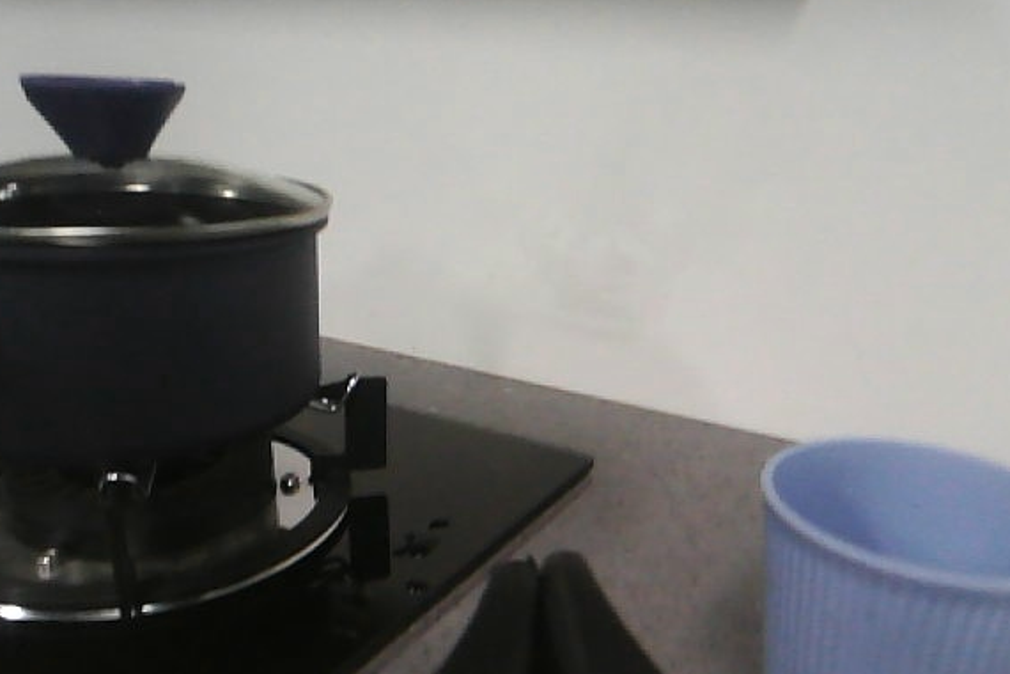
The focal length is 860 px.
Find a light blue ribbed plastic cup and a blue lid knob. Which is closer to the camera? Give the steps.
Light blue ribbed plastic cup: pixel (932, 575), depth ~ 19.0 cm
Blue lid knob: pixel (108, 119), depth ~ 33.5 cm
Compare the depths: 19.0 < 33.5
Closer: light blue ribbed plastic cup
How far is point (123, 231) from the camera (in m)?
0.287
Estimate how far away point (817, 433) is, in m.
0.526
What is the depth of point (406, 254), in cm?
61.6
